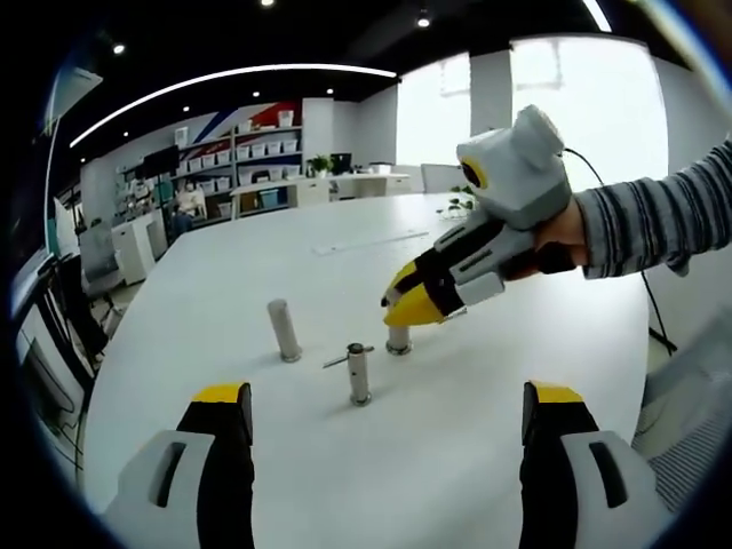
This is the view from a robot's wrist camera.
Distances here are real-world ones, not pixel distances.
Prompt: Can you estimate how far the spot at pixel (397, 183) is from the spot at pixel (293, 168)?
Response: 250.9 centimetres.

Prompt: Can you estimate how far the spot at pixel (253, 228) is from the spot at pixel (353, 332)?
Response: 63.6 centimetres.

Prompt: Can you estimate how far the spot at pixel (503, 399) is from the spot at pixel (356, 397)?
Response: 13.2 centimetres.

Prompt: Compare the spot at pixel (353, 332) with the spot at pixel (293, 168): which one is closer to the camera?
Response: The spot at pixel (353, 332).

